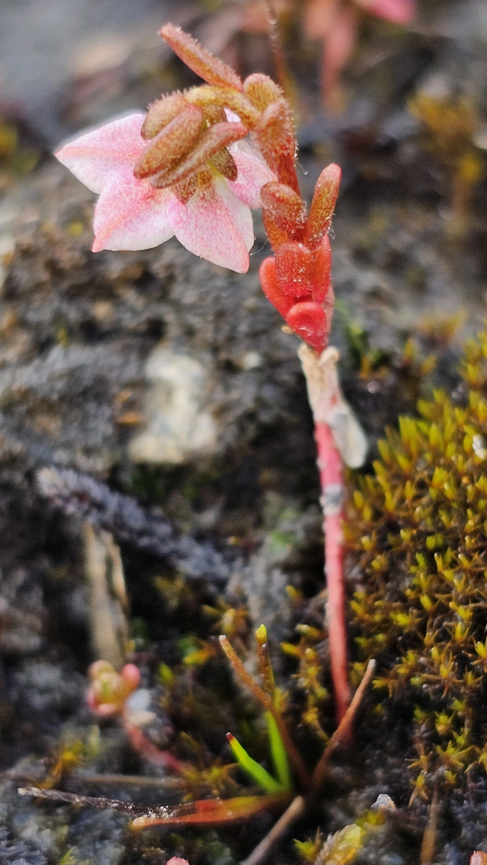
Of the flower stalk and the red stem seen at (333, 561), the object with the longer maximum extent is the flower stalk.
In real life, the pink flower seen at (162, 208) is about 1.4 cm long.
The longest side of the twig seen at (270, 708) is approximately 1.2 cm.
The red stem seen at (333, 561) has a depth from the camera of 6.6 cm.
